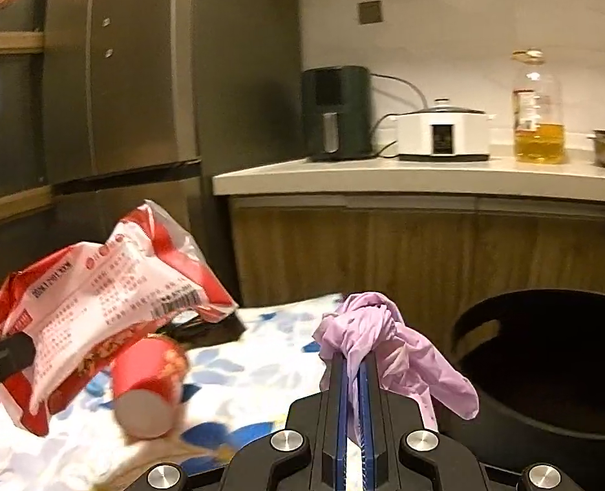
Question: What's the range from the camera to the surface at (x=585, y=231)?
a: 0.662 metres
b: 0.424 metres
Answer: a

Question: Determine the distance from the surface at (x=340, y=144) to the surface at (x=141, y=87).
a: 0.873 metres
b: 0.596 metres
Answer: b

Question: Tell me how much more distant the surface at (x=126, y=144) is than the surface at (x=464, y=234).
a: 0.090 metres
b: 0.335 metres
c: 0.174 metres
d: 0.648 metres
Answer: c

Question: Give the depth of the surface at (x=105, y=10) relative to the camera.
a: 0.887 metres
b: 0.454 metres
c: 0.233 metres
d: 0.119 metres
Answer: a

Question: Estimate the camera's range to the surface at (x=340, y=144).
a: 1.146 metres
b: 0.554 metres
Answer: a

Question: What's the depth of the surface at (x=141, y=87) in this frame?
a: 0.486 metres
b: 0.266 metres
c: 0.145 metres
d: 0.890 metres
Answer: d

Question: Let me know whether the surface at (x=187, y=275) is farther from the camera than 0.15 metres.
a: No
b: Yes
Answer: b

